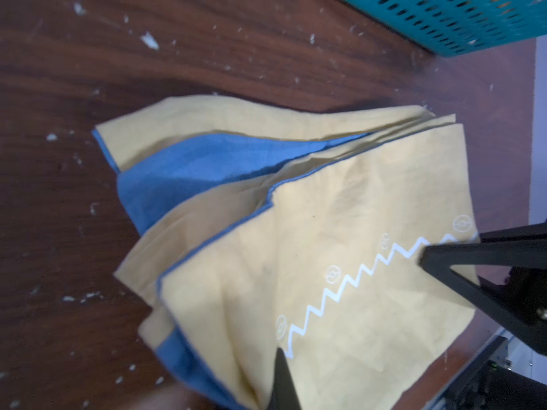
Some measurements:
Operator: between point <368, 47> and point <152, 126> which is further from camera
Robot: point <368, 47>
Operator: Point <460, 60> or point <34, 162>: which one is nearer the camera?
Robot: point <34, 162>
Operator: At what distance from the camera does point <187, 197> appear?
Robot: approx. 9.8 cm
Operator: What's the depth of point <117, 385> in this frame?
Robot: approx. 9.3 cm
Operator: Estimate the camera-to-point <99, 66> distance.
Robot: approx. 8.8 cm
